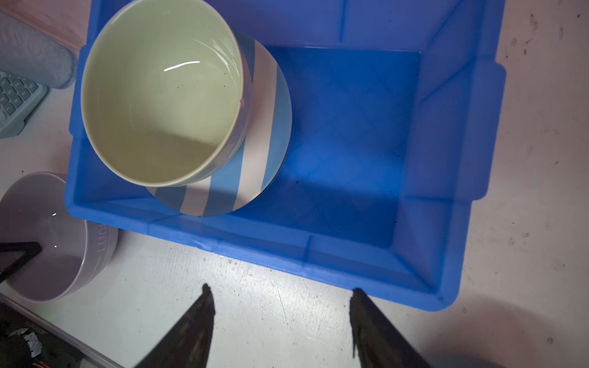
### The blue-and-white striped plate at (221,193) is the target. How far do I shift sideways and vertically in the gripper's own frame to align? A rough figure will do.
3 in left; 1 in down.

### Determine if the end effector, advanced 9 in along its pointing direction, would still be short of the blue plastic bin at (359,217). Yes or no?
No.

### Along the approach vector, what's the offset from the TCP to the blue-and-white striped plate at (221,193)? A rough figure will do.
About 6 in.

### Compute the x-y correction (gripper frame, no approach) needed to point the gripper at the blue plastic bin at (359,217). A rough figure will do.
4 in right; 2 in down.

